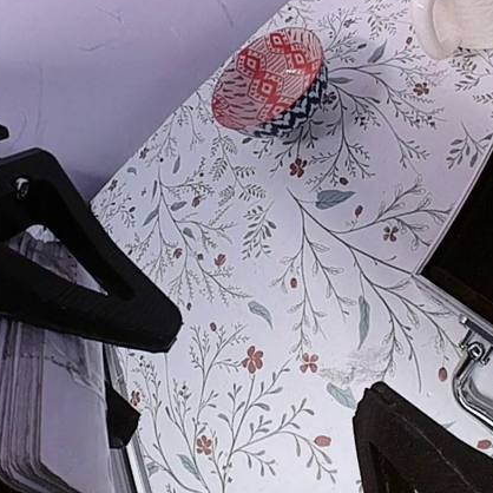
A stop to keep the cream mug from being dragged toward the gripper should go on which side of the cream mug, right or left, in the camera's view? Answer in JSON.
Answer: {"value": "left"}
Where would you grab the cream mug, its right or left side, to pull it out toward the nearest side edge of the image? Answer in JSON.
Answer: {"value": "right"}
